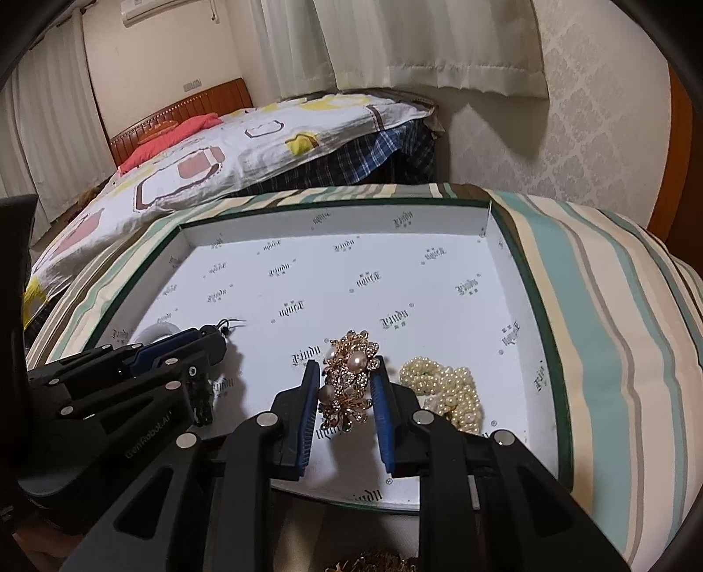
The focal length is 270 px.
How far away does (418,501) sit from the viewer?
0.308 feet

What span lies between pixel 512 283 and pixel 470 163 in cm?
76.9

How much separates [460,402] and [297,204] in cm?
20.4

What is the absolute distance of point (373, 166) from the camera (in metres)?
0.672

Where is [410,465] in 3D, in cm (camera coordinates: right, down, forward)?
(1.9, 4.6, 6.4)

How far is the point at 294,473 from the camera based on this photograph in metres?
0.064

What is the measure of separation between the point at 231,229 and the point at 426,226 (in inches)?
7.68

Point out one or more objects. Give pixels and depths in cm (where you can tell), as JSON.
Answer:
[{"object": "lid", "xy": [545, 317], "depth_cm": 11.2}, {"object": "cream pearl strand", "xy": [448, 387]}, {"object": "gold flower brooch", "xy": [352, 379], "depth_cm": 12.0}, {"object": "striped cushion", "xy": [606, 335]}]

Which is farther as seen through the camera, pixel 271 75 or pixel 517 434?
pixel 271 75

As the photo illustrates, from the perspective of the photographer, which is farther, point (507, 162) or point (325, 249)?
point (507, 162)

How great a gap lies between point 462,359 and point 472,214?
128 millimetres

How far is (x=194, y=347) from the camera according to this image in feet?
0.456

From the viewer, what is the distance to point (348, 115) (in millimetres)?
626

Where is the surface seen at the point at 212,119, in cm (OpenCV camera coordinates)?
(-100.8, -140.2, 154.8)

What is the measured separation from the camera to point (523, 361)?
0.127 m

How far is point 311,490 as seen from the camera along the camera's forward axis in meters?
0.106

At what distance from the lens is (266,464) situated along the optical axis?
0.205 feet

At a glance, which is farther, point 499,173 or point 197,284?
point 499,173
